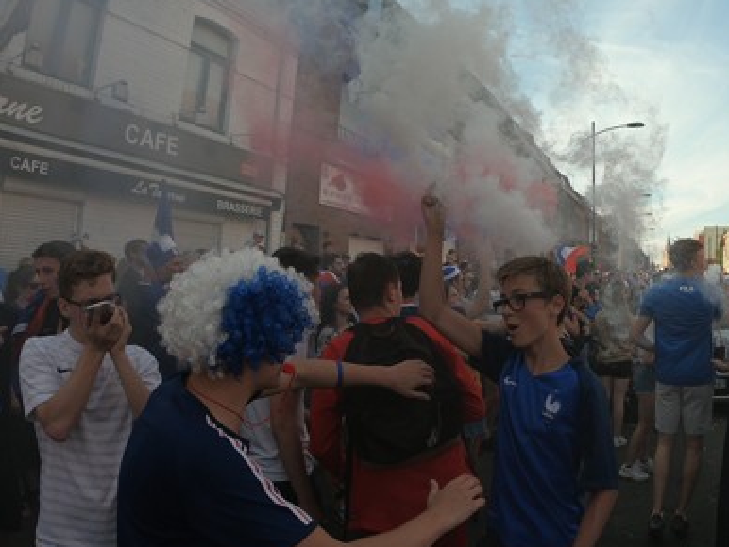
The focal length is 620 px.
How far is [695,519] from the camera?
15.9 feet

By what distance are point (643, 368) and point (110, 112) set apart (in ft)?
28.1

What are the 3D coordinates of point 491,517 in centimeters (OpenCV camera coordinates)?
(51, 96, 243)

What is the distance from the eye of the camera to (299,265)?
4.22m

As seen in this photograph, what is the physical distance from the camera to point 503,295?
8.01 feet

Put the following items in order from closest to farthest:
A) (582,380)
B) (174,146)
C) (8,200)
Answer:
(582,380), (8,200), (174,146)

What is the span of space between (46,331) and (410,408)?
2.29 m

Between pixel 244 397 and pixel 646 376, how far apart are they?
5.18m

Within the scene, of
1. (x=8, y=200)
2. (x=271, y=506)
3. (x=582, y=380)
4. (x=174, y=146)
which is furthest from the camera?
(x=174, y=146)

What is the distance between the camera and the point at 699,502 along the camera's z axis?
5.19 meters

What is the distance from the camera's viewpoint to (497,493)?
8.02 feet

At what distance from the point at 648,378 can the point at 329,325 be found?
3115 millimetres

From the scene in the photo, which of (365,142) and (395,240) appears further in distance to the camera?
(395,240)

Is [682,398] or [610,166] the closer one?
[682,398]

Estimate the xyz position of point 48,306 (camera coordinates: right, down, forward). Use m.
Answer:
(-1.82, 0.19, 3.84)

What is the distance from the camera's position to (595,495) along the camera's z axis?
221cm

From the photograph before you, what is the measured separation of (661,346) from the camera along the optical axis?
4.78 metres

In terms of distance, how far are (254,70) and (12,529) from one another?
9.74 m

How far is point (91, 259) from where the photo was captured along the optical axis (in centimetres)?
265

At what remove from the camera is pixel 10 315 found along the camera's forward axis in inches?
210

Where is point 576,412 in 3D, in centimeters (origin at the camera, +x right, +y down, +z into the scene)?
(80, 52, 228)

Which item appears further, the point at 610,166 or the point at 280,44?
the point at 610,166

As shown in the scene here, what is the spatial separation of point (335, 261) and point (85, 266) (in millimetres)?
6877
